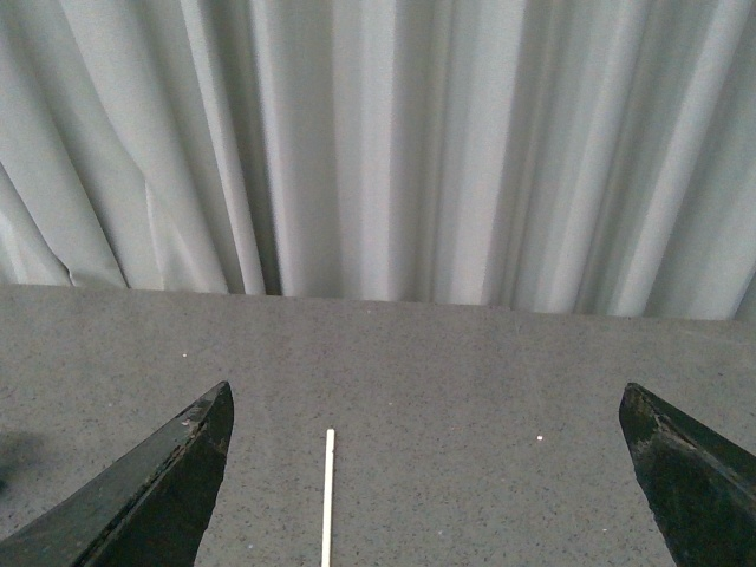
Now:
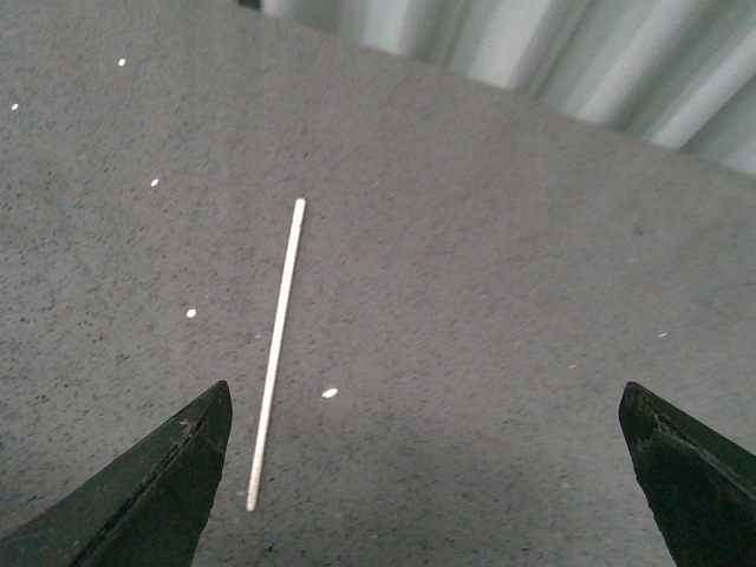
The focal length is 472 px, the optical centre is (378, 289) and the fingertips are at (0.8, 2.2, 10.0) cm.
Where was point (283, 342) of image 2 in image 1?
[331, 557]
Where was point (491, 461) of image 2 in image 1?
out of view
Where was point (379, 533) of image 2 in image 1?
out of view
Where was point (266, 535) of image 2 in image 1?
out of view
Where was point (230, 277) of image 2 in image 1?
[280, 507]
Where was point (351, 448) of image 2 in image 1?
out of view
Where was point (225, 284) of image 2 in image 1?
[276, 514]
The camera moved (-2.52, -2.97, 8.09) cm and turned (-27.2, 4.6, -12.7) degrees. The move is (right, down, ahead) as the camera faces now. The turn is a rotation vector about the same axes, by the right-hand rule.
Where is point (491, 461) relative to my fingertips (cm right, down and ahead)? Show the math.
In image 1: out of view, so can't triangulate
Estimated depth ≈ 30.6 cm
Right of the camera = (x - centre x) · depth / focal length = (491 - 378) · 30.6 / 472 = 7.3 cm
Down from the camera = (y - centre y) · depth / focal length = (461 - 289) · 30.6 / 472 = 11.2 cm
From the fingertips = (right, down, depth) - fingertips = (7.3, 11.2, 30.6) - (0.8, 2.2, 10.0) = (6.5, 9.0, 20.6) cm
Would the fingertips close on that exact spot? no
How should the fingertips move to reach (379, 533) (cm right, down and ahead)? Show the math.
In image 1: out of view, so can't triangulate
Estimated depth ≈ 27.1 cm
Right of the camera ≈ 0.1 cm
Down from the camera ≈ 14.2 cm
From the fingertips = (right, down, depth) - fingertips = (0.1, 14.2, 27.1) - (0.8, 2.2, 10.0) = (-0.7, 12.0, 17.1) cm
Would the fingertips close on that exact spot? no
